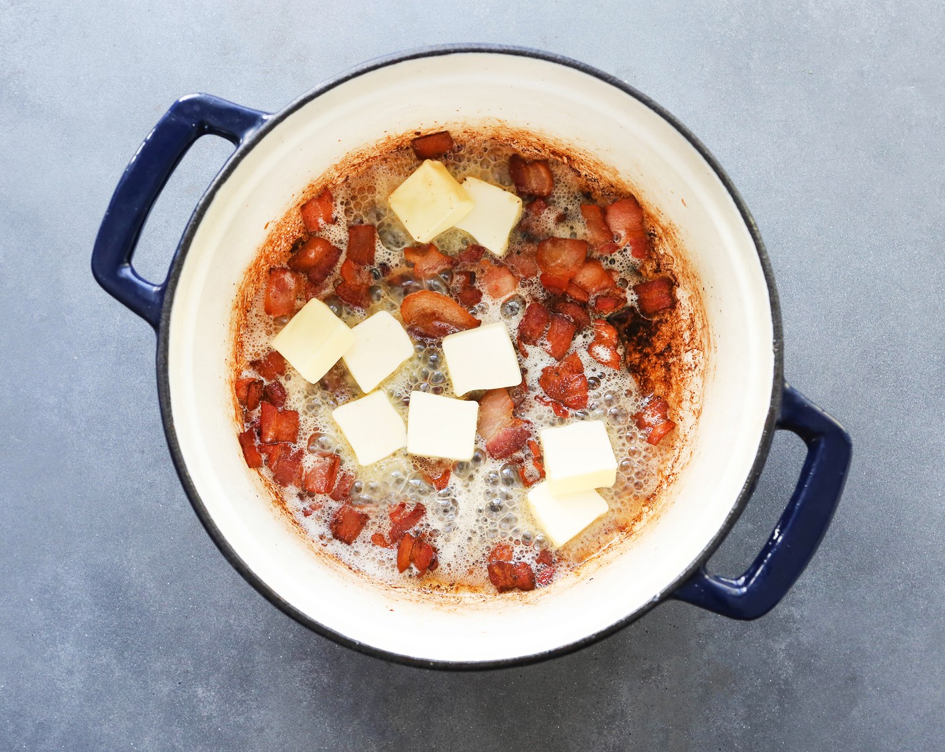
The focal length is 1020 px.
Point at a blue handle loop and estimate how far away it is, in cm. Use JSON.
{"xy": [148, 190], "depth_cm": 40.3}
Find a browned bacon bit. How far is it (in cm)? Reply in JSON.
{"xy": [435, 315], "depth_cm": 50.4}
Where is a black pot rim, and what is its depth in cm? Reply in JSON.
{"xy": [166, 384], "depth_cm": 40.6}
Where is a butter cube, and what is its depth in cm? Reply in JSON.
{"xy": [430, 201], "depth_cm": 48.6}
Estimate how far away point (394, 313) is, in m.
0.510
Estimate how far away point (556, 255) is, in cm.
50.0
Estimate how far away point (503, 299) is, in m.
0.511
